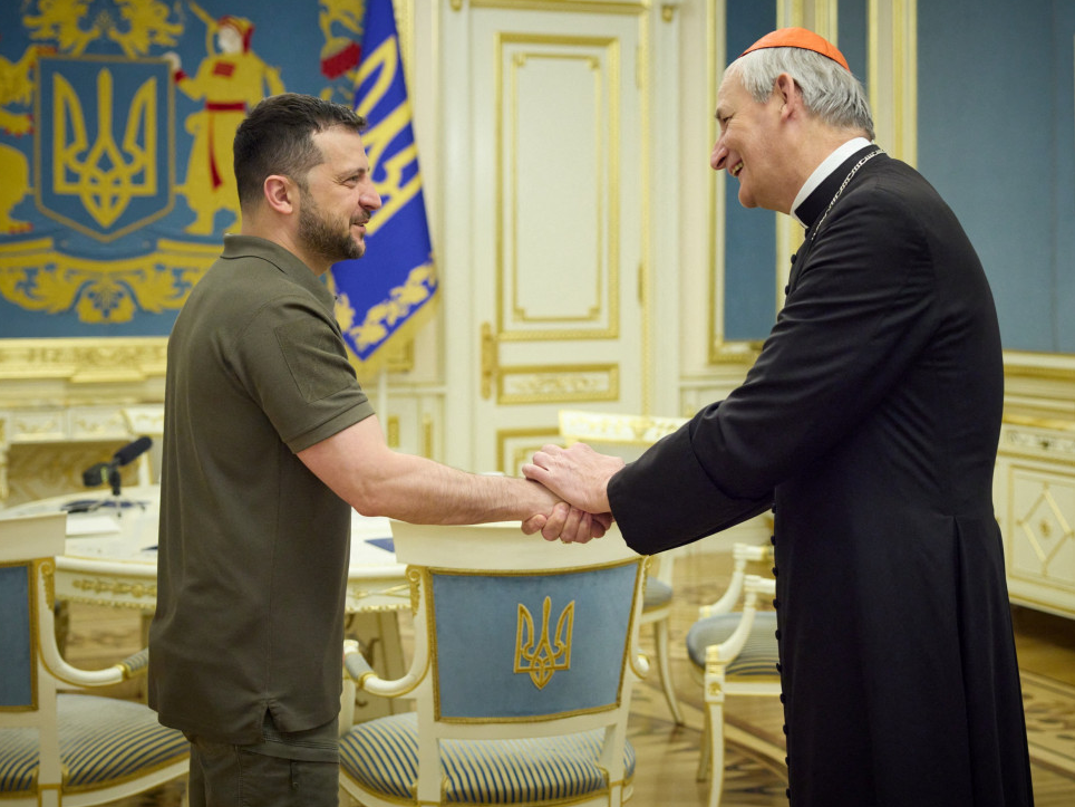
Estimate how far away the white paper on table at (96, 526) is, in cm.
326.4
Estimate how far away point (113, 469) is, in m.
3.55
